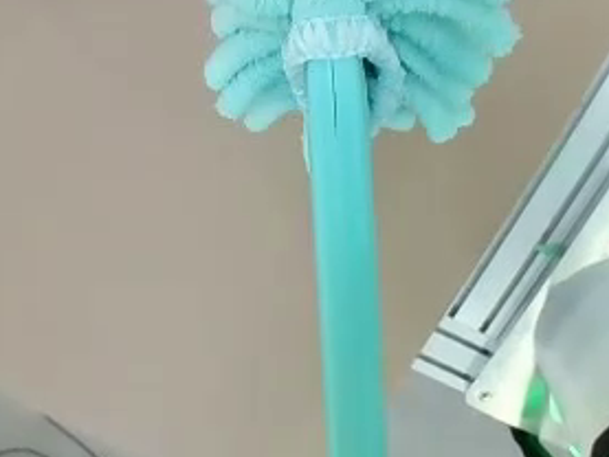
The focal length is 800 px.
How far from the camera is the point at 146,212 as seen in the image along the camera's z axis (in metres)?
0.48

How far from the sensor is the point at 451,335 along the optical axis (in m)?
0.65

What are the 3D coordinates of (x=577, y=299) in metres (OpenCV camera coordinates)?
(0.207, 0.052, 0.582)

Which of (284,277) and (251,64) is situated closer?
(251,64)

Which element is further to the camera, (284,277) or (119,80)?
(284,277)

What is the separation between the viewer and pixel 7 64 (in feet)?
1.48

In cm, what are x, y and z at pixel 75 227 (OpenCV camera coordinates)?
(-14.3, -0.2, 48.8)

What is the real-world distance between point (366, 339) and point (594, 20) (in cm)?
33.9

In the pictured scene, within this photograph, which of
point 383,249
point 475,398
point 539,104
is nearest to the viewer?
point 539,104

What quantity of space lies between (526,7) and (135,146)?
0.23 m

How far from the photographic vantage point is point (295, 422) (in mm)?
528

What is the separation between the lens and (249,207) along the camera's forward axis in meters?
0.47

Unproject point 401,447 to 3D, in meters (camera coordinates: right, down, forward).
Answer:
(0.200, 0.449, 1.597)

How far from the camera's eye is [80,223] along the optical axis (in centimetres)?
48.6

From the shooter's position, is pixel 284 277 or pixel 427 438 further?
pixel 427 438

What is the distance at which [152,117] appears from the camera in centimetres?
45.2

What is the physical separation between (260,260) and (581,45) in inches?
8.84

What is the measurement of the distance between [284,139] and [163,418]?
0.22m

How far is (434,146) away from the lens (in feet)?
1.44

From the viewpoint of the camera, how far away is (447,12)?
0.425ft

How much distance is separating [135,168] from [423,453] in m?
1.28

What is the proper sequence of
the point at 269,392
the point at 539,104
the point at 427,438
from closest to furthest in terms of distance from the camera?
1. the point at 539,104
2. the point at 269,392
3. the point at 427,438

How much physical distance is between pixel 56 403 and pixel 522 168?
358mm
